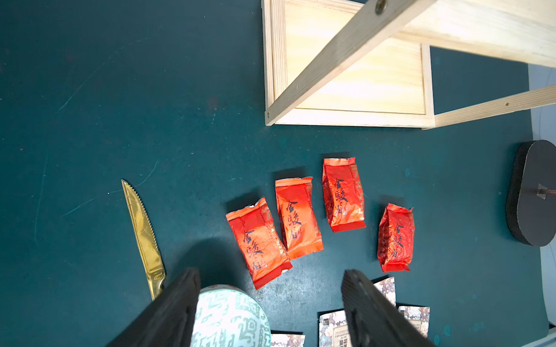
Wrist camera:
<question>Taking 40 cm as the threshold, is the point at 392,211 beyond it from the camera? (yes/no)</question>
<answer>No</answer>
<question>Could you work out the distance between the point at 512,264 and the point at 392,211? Report lengths in centimetres. Leave out the unit.</question>
<answer>34.9</answer>
<question>The point at 512,264 or the point at 396,328, which one's closer?</question>
<answer>point at 396,328</answer>
<question>distance camera the point at 63,19
Report lengths in centimetres. Leave out the unit.</question>
<answer>21.8</answer>
